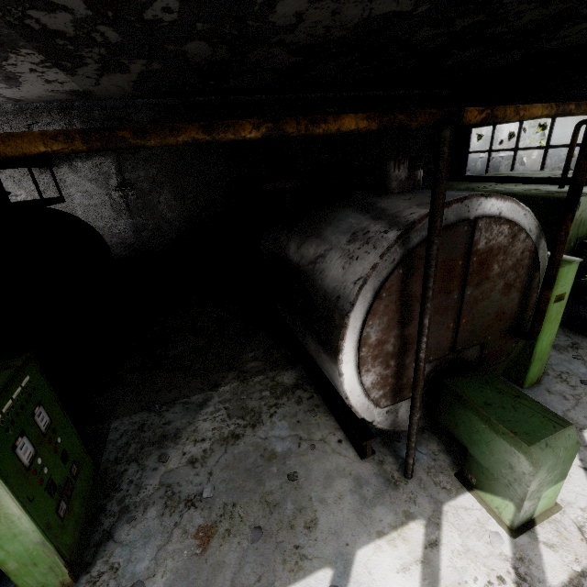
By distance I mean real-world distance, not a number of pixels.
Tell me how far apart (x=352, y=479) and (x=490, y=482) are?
1.74 m

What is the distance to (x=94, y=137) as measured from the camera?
171 centimetres

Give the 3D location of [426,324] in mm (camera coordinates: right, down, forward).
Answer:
(1419, 329, 3143)

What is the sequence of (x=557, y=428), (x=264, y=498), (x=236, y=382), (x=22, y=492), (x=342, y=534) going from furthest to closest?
(x=236, y=382), (x=264, y=498), (x=342, y=534), (x=557, y=428), (x=22, y=492)

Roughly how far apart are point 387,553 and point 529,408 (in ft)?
7.92

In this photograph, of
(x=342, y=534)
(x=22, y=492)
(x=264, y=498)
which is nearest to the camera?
(x=22, y=492)

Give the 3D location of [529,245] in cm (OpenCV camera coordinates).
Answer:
(322, -66, 400)

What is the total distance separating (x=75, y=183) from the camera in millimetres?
11359

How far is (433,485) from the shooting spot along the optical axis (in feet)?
13.4

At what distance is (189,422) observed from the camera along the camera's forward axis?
18.1ft

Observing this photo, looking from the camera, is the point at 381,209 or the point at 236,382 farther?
the point at 236,382

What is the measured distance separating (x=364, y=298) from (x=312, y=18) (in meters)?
6.33

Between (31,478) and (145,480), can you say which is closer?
(31,478)

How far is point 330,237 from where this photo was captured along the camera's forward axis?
4.29 m

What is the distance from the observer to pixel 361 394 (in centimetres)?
397

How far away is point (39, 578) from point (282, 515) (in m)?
2.76

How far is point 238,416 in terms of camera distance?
553 centimetres

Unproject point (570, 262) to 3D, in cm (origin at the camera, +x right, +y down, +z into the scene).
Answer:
(428, -48, 455)

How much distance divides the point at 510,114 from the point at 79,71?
393 inches

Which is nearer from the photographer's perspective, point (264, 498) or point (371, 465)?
point (264, 498)

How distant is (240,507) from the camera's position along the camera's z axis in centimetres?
405

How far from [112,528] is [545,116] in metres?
6.99

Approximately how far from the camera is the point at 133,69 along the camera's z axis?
7.91 metres
